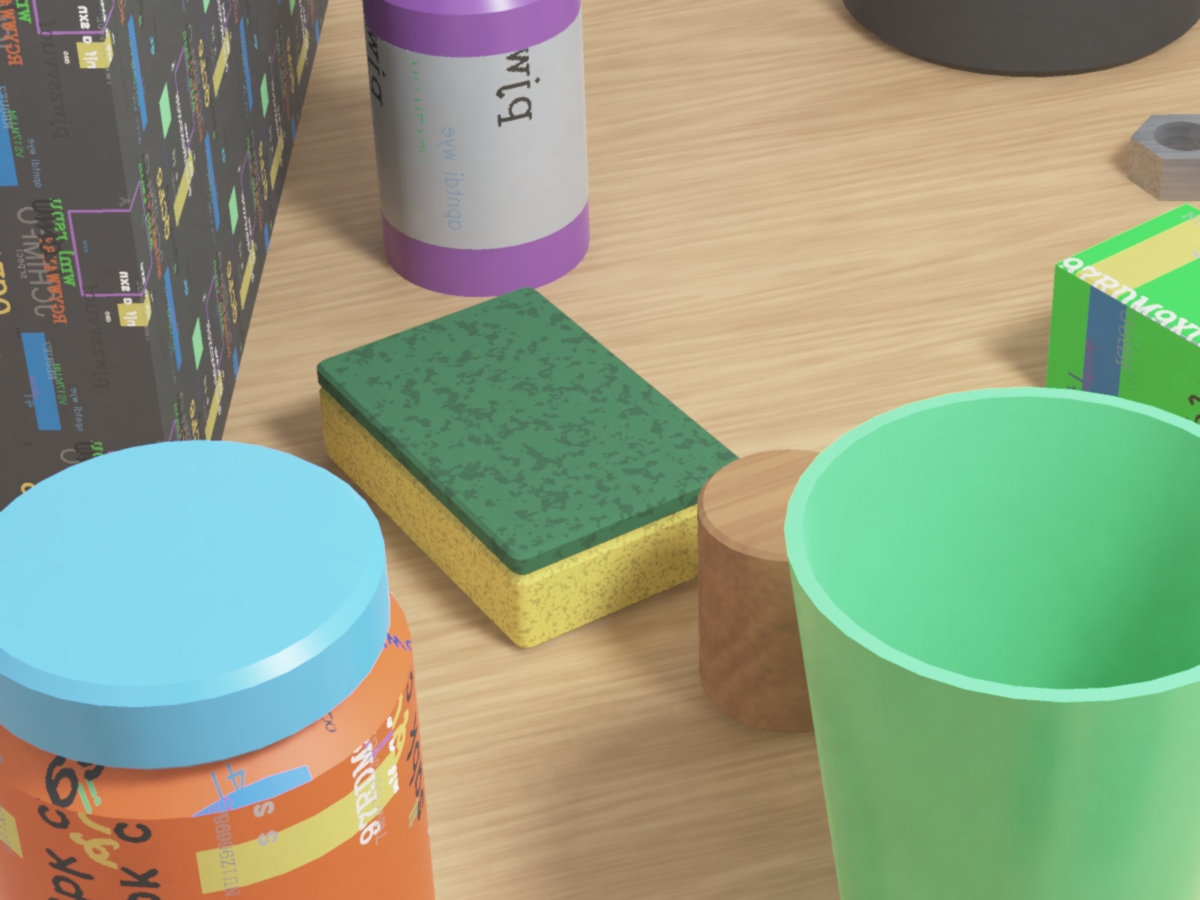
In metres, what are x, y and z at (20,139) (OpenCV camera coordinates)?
(-0.120, -0.064, 0.566)

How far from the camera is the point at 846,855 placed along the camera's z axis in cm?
49.6

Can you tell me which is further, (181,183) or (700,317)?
(700,317)

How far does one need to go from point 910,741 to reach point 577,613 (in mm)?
168

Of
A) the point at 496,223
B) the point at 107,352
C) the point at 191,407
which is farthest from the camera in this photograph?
the point at 496,223

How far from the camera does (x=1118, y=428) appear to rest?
1.650 feet

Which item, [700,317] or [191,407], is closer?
[191,407]

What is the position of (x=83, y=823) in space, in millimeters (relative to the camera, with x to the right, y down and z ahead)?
(-71, 52, 378)

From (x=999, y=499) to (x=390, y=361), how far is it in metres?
0.19

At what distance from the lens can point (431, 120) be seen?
0.70m

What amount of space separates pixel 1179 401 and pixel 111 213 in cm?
25.3

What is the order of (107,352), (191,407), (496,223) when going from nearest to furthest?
(107,352)
(191,407)
(496,223)

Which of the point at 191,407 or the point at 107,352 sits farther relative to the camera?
the point at 191,407

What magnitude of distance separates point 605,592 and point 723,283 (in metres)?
0.15

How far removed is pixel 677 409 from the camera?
2.094ft

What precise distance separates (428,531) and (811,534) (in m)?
0.17

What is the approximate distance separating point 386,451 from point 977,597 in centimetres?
17.1

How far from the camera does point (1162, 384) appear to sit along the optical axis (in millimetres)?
649

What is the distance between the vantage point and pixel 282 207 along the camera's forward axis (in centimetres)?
77.5

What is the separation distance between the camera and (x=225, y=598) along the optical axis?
0.38m

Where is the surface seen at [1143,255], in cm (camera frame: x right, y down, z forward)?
(13.2, -4.7, 66.5)

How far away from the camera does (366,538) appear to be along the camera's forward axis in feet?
1.29

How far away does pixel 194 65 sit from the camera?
64.9 centimetres
